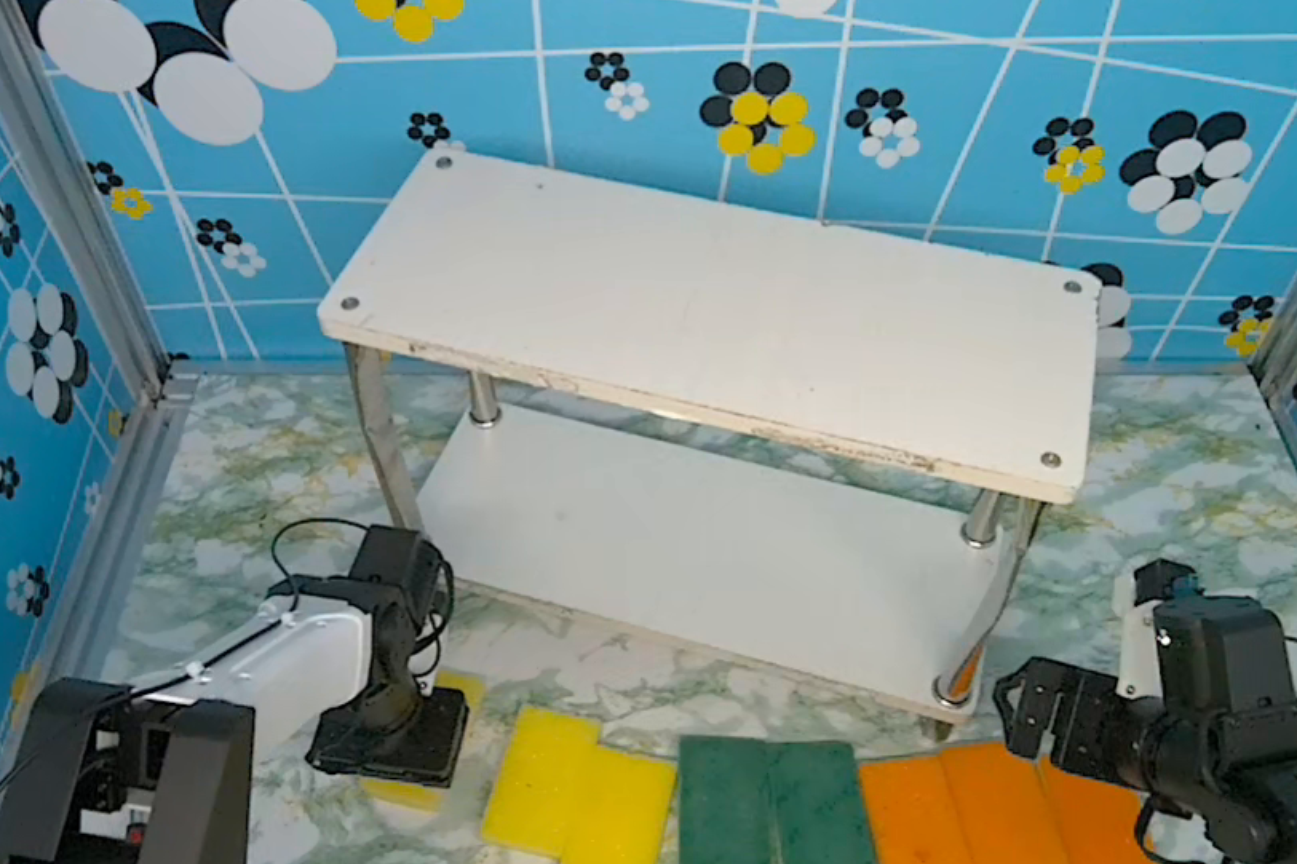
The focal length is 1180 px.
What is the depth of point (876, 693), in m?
0.922
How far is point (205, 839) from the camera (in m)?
0.482
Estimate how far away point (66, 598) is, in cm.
111.4
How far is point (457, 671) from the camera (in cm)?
100.9
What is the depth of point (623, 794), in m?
0.923
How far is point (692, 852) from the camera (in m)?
0.886
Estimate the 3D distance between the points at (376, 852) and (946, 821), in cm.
44.1
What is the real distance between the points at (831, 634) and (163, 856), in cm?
59.3
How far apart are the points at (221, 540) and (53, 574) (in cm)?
16.1
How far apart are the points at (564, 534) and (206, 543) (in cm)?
34.7
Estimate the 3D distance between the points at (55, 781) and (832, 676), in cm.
58.9
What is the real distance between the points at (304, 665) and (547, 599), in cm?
36.3
